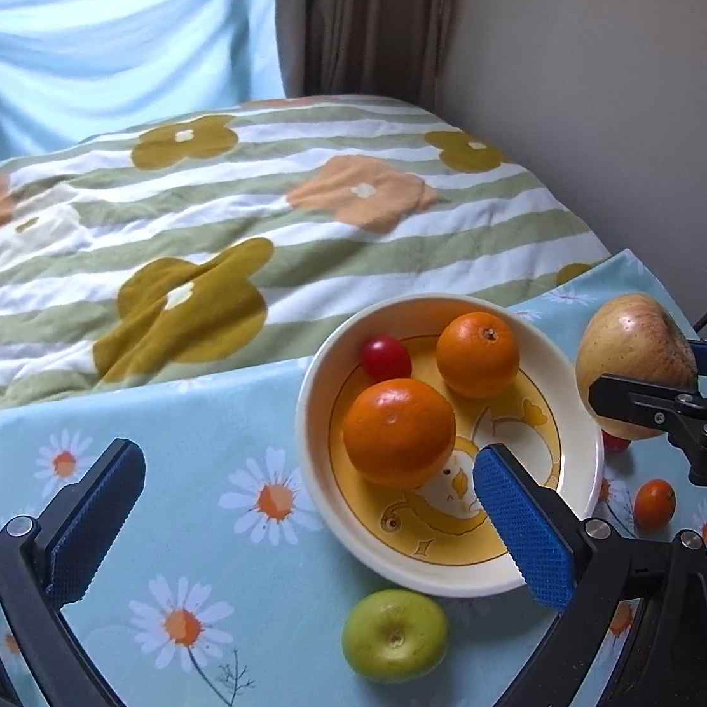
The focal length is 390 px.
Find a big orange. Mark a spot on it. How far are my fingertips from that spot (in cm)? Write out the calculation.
Where the fingertips would meet: at (310, 433), depth ≈ 13.1 cm
Big orange: at (400, 433), depth ≈ 18.5 cm
Ahead = object depth - fingertip depth = 18.5 - 13.1 = 5.4 cm
Right of the fingertips ≈ 4.4 cm
Down from the fingertips ≈ 1.5 cm
Straight-line distance = sqrt(ahead^2 + right^2 + down^2) = sqrt(5.4^2 + 4.4^2 + 1.5^2) = 7.1 cm
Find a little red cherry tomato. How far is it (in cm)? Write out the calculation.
Position in the image: (386, 356)
Opposite edges: (359, 362), (409, 354)
Size in pixels = sqrt((409 - 359)^2 + (362 - 354)^2) = 51 px
True size ≈ 3.3 cm
Depth = focal length * true size / size in pixels = 390 * 3.3 / 51 = 25.2 cm
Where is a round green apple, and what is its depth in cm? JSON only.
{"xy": [393, 636], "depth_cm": 13.2}
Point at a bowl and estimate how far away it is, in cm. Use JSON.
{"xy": [320, 425], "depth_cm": 22.4}
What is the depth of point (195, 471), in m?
0.22
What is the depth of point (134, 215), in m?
0.68
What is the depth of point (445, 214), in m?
0.69
